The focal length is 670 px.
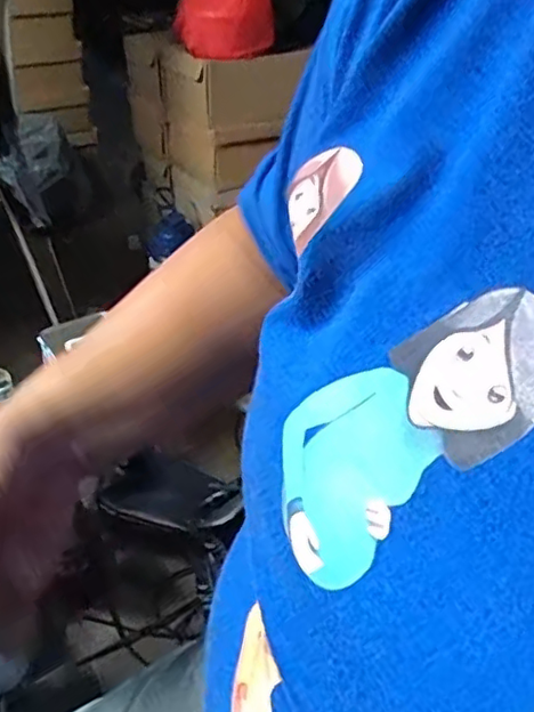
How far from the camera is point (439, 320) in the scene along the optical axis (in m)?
0.187

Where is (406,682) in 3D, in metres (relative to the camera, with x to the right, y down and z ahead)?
(0.030, 0.070, 0.149)

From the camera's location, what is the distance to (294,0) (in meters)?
1.043

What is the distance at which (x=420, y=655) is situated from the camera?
14.9cm

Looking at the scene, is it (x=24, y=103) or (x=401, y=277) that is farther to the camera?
(x=24, y=103)

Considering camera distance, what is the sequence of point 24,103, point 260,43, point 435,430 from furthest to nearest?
point 24,103
point 260,43
point 435,430

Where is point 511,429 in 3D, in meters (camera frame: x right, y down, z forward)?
(0.057, 0.017, 0.161)

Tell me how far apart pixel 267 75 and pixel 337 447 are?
99.3 cm

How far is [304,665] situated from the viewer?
0.608 feet

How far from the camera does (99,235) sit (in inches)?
65.16

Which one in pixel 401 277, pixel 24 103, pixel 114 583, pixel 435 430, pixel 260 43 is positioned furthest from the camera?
pixel 24 103

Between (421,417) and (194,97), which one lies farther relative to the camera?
(194,97)

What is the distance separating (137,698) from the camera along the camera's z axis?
339 millimetres

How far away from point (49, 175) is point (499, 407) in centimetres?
161.0

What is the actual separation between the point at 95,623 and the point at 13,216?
1.982 ft

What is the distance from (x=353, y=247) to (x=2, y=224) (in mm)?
1422

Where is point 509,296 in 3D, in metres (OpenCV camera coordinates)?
(0.062, -0.015, 0.174)

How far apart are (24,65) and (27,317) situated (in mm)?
659

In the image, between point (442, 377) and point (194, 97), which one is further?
point (194, 97)

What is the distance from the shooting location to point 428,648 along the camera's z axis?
0.485ft

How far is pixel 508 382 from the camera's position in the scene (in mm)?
167

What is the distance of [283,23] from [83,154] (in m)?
0.898

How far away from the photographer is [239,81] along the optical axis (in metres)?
1.029
